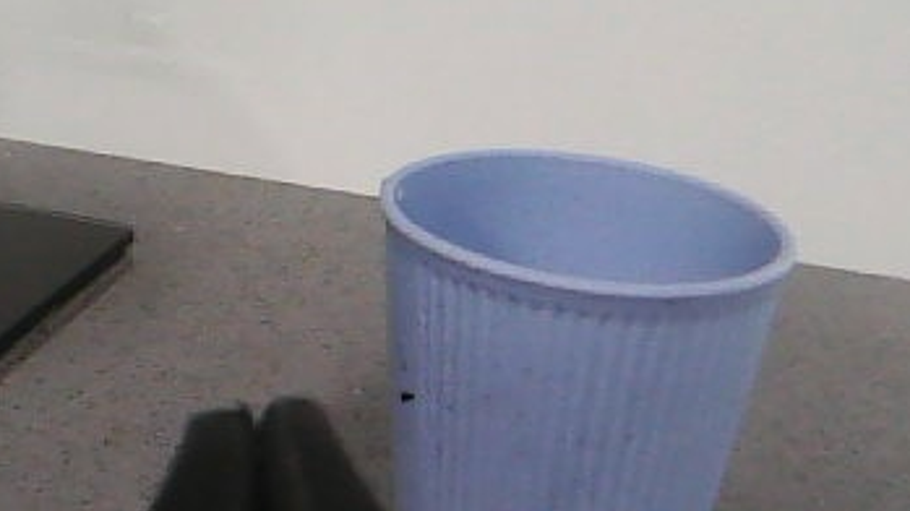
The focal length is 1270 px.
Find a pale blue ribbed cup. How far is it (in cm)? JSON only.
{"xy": [582, 303], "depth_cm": 23.4}
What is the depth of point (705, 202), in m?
0.29
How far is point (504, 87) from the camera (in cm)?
57.2
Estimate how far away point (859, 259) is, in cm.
54.9
